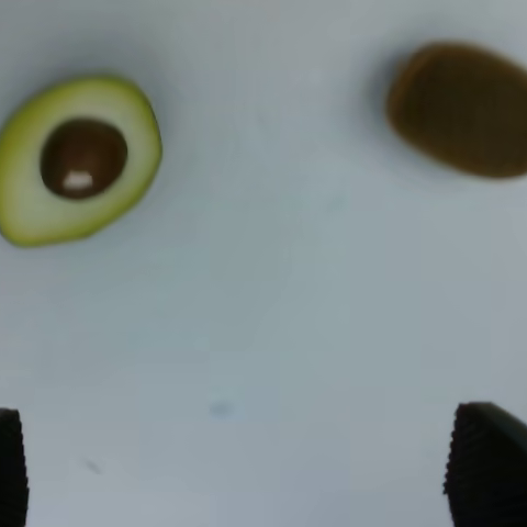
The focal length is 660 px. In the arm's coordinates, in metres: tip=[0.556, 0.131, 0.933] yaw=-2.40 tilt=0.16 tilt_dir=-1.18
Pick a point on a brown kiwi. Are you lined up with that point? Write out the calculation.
Brown kiwi: pixel (473, 108)
Going straight down, the gripper lands at: (197, 222)
Offset right in the picture ≈ 0.123 m
Offset up in the picture ≈ 0.053 m
Picture right, in the arm's axes = (cos(yaw), sin(yaw)) = (cos(-2.40), sin(-2.40)) = (-0.737, -0.675)
Picture up, in the arm's axes = (-sin(yaw), cos(yaw)) = (0.675, -0.737)
Move = offset right × picture right + offset up × picture up = 0.123 × (-0.737, -0.675) + 0.053 × (0.675, -0.737) = (-0.055, -0.122) m
New position = tip + move = (0.556, 0.131) + (-0.055, -0.122) = (0.501, 0.009) m
Length of the move = √((-0.055)² + (-0.122)²) = 0.134 m
Lined up (within 0.02 m)? 0.134 ≥ 0.02, so no
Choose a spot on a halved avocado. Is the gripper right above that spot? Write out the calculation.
Halved avocado: pixel (75, 159)
Going straight down, the gripper lands at: (197, 222)
Offset right in the picture ≈ -0.050 m
Offset up in the picture ≈ 0.035 m
Picture right, in the arm's axes = (cos(yaw), sin(yaw)) = (cos(-2.40), sin(-2.40)) = (-0.737, -0.675)
Picture up, in the arm's axes = (-sin(yaw), cos(yaw)) = (0.675, -0.737)
Move = offset right × picture right + offset up × picture up = -0.050 × (-0.737, -0.675) + 0.035 × (0.675, -0.737) = (0.060, 0.008) m
New position = tip + move = (0.556, 0.131) + (0.060, 0.008) = (0.616, 0.139) m
Length of the move = √(0.060² + 0.008²) = 0.061 m
Lined up (within 0.02 m)? 0.061 ≥ 0.02, so no
